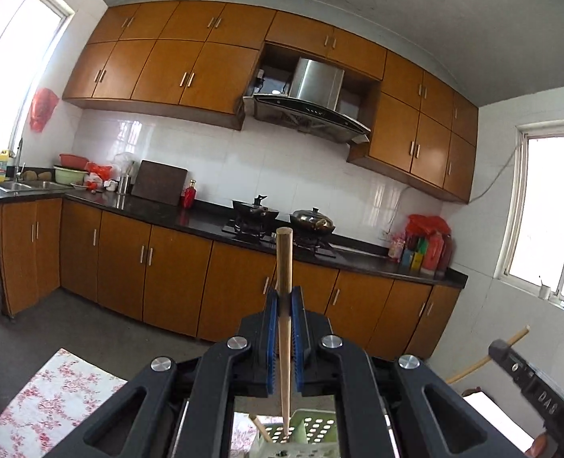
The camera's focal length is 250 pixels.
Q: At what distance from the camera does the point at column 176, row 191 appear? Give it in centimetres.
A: approximately 173.5 cm
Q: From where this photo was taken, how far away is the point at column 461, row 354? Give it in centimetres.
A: approximately 136.2 cm
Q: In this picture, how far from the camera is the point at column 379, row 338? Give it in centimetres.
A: approximately 155.2 cm
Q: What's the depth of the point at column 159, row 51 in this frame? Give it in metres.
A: approximately 1.273 m
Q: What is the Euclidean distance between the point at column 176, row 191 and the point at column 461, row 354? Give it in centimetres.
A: approximately 255.2 cm
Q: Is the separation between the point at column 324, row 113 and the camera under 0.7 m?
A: no
